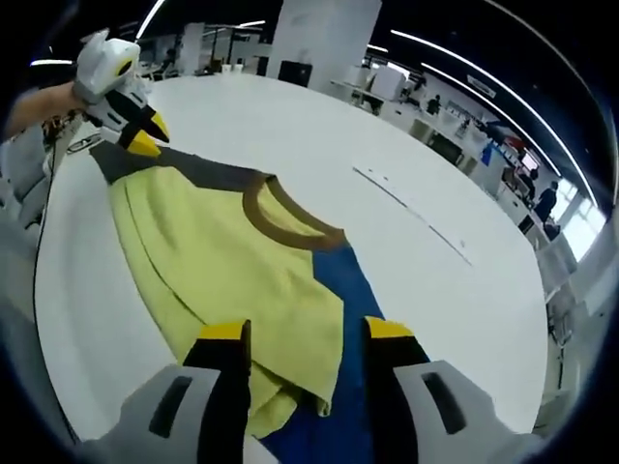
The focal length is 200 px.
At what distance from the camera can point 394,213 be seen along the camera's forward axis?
29.8 cm

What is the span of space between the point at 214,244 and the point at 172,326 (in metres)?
0.091

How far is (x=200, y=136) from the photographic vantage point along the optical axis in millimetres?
337

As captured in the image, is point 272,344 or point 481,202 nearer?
point 272,344

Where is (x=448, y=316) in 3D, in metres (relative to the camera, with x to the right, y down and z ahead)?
(0.173, 0.104, 0.190)

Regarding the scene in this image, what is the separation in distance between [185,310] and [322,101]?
87.1 centimetres

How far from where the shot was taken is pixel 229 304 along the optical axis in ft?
0.504

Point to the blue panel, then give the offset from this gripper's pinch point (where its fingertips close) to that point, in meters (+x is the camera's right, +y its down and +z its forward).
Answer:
(354,305), offset (0.033, 0.014, 0.051)

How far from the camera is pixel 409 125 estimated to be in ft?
5.634

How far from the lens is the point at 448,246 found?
282 millimetres

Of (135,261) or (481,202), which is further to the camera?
(481,202)

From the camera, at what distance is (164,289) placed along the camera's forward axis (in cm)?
14.3

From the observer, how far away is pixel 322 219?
250 millimetres

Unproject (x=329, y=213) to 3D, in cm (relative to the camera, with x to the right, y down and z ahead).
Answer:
(2.9, -2.4, 26.2)

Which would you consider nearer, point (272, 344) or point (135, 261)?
point (272, 344)

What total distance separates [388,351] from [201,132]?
45.4 cm

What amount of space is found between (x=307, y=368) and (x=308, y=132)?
17.97 inches

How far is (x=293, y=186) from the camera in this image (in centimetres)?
28.4
